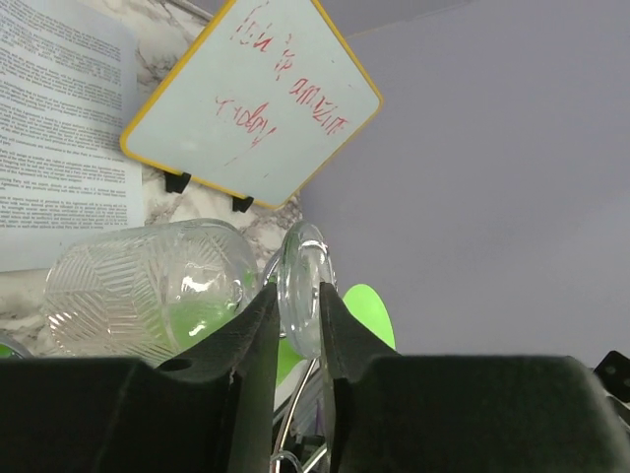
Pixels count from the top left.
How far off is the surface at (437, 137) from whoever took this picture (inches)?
30.7in, roughly.

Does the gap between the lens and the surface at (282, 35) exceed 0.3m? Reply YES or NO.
YES.

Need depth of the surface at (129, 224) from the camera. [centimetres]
Estimated at 47.7cm.

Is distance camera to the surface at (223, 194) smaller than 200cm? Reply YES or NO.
YES.

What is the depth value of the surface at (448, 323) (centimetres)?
Roughly 82.5cm.

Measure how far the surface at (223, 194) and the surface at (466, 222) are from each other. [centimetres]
Around 47.7cm.

